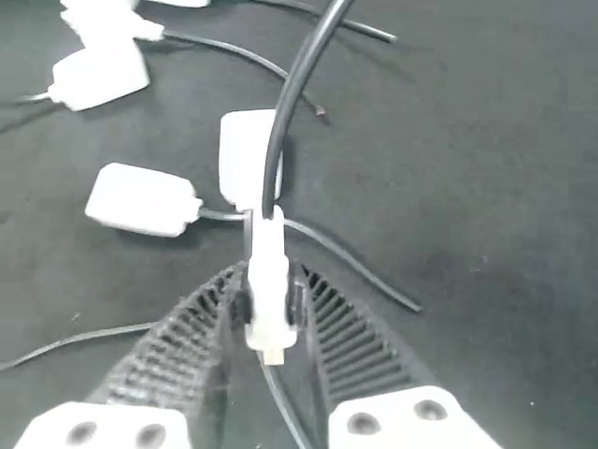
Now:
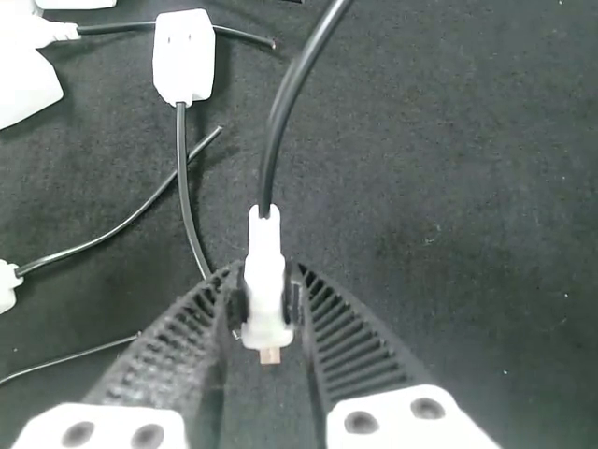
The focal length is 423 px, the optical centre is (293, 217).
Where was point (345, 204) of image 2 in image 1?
[399, 222]
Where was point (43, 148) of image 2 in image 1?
[123, 131]
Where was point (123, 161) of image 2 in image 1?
[196, 154]
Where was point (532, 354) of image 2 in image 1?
[561, 389]
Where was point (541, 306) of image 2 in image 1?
[576, 345]
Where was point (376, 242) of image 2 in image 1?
[424, 263]
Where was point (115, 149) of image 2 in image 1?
[189, 141]
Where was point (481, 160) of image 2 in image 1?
[536, 199]
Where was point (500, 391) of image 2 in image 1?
[526, 419]
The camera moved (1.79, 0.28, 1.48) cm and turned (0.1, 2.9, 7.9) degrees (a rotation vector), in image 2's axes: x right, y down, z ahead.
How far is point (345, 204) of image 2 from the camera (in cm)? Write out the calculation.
Match in image 1: (399, 222)
Lens distortion: small
Corrected for the turn = (399, 222) rotated by (-0.1, -2.9, -7.9) degrees = (376, 210)
Disparity in x = 376 - 345 = 31 px
Pixels from centre = 376 - 293 = 83 px
Depth = (focal length * move right - pixels from centre * move ahead) / disparity = (423 * 1.79 - 83 * 1.48) / 31 = (757.17 - 122.84) / 31 = 634.33 / 31 = 20.5 cm
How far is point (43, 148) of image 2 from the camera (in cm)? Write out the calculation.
Match in image 1: (123, 131)
Lens distortion: small
Corrected for the turn = (123, 131) rotated by (-0.1, -2.9, -7.9) degrees = (87, 156)
Disparity in x = 87 - 43 = 44 px
Pixels from centre = 87 - 293 = -206 px
Depth = (focal length * move right - pixels from centre * move ahead) / disparity = (423 * 1.79 - (-206) * 1.48) / 44 = (757.17 - (-304.88)) / 44 = 1062.05 / 44 = 24.1 cm
